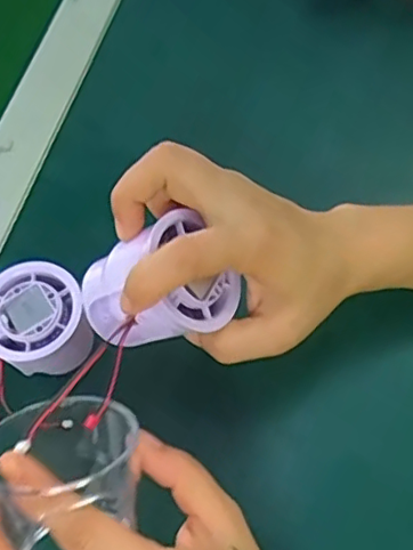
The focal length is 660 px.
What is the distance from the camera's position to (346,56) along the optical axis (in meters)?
0.484

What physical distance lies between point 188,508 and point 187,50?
342 mm

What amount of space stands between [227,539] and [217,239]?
0.120m

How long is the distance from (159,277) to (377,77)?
1.008 ft

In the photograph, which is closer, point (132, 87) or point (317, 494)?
point (317, 494)

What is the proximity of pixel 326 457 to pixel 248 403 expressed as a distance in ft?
0.173

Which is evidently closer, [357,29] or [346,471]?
[346,471]

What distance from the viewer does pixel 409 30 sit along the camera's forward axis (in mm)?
473

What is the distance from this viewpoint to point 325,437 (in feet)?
1.206

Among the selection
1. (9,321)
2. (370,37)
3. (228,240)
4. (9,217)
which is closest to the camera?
(228,240)

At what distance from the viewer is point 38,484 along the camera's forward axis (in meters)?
0.237

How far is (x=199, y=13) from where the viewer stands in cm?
50.2

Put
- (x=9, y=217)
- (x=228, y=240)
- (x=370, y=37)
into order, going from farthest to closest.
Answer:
(x=370, y=37) > (x=9, y=217) > (x=228, y=240)

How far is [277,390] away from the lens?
37.3cm

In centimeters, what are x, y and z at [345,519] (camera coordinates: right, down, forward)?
(7.6, 13.3, 35.6)

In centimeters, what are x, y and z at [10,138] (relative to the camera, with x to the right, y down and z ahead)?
(-13.1, -9.3, 45.7)

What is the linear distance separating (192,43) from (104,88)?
0.265ft

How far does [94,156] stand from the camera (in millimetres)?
446

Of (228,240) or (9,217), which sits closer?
(228,240)

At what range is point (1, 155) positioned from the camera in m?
0.454

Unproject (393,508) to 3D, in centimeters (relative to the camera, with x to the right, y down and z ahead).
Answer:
(10.2, 12.7, 35.4)

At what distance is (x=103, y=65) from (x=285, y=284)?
26.3 cm

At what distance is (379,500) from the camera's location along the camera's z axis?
0.357m
